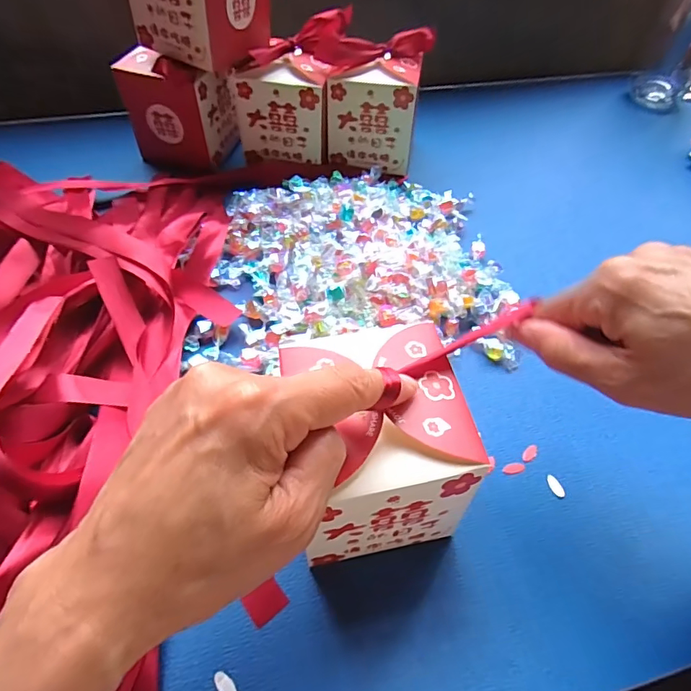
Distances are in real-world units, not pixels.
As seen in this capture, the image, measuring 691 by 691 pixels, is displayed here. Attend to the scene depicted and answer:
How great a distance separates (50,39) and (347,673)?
638 mm

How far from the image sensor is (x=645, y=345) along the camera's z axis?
0.182m

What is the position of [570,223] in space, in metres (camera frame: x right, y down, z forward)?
(0.218, -0.117, 0.450)

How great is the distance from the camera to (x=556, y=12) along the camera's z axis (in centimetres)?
60.2

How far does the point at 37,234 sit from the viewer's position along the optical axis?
35.9 centimetres

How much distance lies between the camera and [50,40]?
1.632ft

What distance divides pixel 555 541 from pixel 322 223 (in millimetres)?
271

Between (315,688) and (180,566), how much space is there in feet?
0.396

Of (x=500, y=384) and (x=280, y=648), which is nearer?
(x=280, y=648)

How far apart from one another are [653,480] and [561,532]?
0.229 feet

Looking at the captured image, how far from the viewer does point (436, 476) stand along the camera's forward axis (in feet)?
0.614

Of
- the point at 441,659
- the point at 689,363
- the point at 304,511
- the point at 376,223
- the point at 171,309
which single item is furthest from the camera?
the point at 376,223

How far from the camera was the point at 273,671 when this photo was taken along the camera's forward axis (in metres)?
0.211

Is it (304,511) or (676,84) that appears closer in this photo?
(304,511)

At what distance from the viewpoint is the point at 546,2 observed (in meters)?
0.596

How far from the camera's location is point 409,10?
1.964ft

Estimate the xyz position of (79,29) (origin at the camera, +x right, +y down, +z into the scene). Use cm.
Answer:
(-28.9, -34.3, 50.6)

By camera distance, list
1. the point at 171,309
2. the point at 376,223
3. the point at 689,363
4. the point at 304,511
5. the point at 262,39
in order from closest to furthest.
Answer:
the point at 304,511
the point at 689,363
the point at 171,309
the point at 376,223
the point at 262,39

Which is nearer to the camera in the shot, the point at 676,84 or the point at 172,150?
the point at 172,150

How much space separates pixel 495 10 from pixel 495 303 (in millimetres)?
476

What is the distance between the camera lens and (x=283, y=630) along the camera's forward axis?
22.2 cm

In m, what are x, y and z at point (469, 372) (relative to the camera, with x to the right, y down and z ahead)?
(0.086, 0.019, 0.322)
